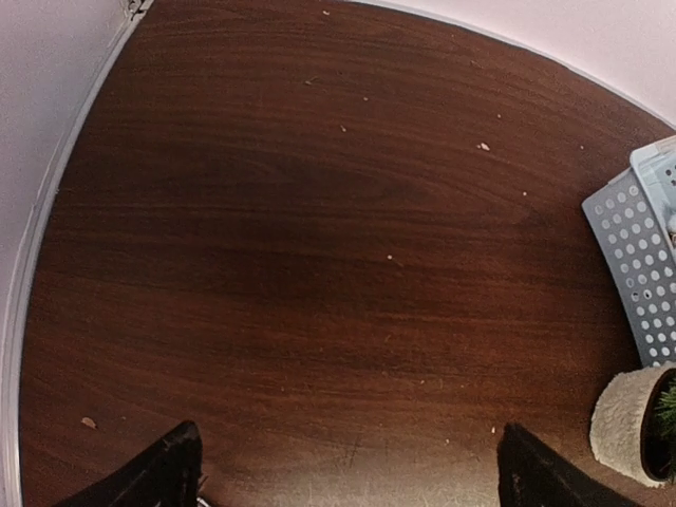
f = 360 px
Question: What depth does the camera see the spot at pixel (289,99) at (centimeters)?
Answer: 27.3 cm

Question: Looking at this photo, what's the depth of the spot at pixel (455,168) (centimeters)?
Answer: 28.0 cm

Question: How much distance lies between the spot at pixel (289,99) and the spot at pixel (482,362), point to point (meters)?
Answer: 0.258 m

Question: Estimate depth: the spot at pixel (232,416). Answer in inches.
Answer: 8.2 in

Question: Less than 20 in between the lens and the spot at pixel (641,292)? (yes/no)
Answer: Yes

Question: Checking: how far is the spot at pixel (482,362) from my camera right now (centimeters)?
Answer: 24.3 cm

